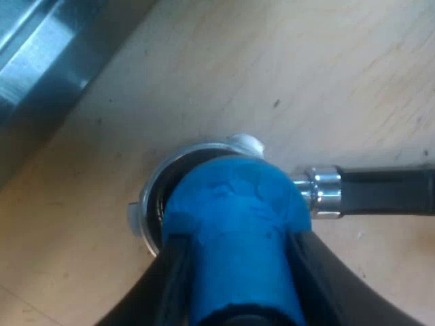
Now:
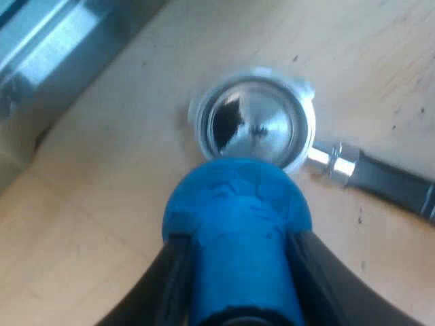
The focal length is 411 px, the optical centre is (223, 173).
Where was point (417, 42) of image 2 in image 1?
[414, 76]
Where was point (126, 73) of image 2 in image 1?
[76, 132]
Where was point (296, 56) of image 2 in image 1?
[277, 100]
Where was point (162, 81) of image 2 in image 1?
[120, 139]
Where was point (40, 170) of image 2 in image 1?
out of view
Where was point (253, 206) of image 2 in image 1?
moved
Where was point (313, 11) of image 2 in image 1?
[294, 47]
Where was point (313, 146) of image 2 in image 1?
hidden
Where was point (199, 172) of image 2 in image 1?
moved
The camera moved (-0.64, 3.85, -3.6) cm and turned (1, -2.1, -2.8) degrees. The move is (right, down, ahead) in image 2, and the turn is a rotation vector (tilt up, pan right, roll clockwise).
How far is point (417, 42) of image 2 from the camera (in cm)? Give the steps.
Same point in image 1: (414, 76)
Lens distortion: small
Without the rotation = (414, 76) rotated by (-1, 2.1, 2.8) degrees = (436, 92)
Disparity in y = 92 - 42 = 50 px
Pixels from centre = 92 - 173 = -81 px
Depth = (focal length × move down - pixels from centre × move ahead) / disparity = (411 × 3.85 - (-81) × (-3.6)) / 50 = (1582.35 - 291.6) / 50 = 1290.75 / 50 = 25.8 cm
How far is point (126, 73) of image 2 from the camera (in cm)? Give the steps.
Same point in image 1: (76, 132)
Lens distortion: small
Without the rotation = (76, 132) rotated by (-1, 2.1, 2.8) degrees = (95, 133)
Disparity in y = 133 - 73 = 60 px
Pixels from centre = 133 - 173 = -40 px
Depth = (focal length × move down - pixels from centre × move ahead) / disparity = (411 × 3.85 - (-40) × (-3.6)) / 60 = (1582.35 - 144) / 60 = 1438.35 / 60 = 24.0 cm
